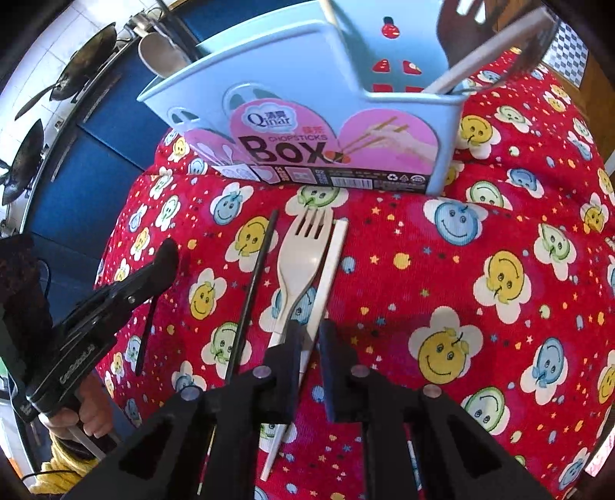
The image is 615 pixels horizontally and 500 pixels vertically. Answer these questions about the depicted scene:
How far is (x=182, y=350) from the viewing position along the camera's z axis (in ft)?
0.515

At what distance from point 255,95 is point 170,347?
0.186 meters

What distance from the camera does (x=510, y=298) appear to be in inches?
3.58

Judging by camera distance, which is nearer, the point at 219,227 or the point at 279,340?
the point at 279,340

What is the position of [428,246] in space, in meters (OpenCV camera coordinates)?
(0.064, -0.011, 0.115)

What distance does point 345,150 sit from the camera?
112mm

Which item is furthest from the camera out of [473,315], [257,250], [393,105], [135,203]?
[135,203]

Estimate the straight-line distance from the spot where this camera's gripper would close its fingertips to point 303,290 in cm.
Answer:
2.4

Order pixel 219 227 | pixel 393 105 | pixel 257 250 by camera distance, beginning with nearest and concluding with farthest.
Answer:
pixel 393 105
pixel 257 250
pixel 219 227

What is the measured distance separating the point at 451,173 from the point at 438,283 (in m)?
0.090

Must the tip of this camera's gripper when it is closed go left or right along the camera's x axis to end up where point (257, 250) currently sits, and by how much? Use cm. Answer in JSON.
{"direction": "left", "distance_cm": 3.5}

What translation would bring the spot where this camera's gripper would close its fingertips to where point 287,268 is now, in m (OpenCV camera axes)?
(-0.013, -0.036, 0.005)

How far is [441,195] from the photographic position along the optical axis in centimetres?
13.9

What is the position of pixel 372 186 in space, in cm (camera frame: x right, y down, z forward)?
(4.0, -5.1, 13.8)

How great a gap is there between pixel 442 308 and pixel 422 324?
14 millimetres

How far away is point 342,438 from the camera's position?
4.05 inches

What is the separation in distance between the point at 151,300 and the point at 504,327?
0.878 feet

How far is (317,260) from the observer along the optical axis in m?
0.129

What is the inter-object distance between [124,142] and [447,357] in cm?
78.8

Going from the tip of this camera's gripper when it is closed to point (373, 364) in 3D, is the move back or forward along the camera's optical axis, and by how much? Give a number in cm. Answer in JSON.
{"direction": "back", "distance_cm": 1.9}

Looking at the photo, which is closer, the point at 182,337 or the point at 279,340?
the point at 279,340

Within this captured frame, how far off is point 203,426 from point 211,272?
12.3 centimetres

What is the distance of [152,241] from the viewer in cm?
20.5

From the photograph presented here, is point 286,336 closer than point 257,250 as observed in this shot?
Yes

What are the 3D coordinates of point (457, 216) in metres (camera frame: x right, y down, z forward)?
(0.084, -0.029, 0.112)

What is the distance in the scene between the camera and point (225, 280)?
0.514ft

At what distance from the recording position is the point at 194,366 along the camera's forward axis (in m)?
0.149
